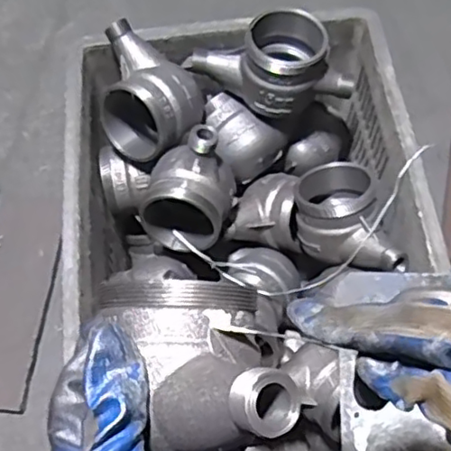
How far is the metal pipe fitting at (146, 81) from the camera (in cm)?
62.1
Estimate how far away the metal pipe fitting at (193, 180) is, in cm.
58.7
